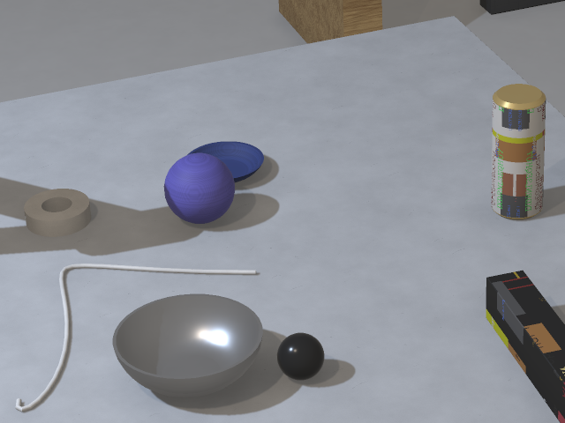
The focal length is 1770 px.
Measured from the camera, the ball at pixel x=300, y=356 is 157 centimeters away.
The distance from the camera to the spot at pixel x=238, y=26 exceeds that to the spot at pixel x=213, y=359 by 230 centimeters.
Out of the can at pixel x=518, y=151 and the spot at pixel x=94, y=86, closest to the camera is the can at pixel x=518, y=151.
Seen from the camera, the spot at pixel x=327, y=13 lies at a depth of 365 centimeters.
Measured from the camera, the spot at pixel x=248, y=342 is 162 centimeters away.
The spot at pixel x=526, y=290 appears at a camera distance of 163 centimeters.
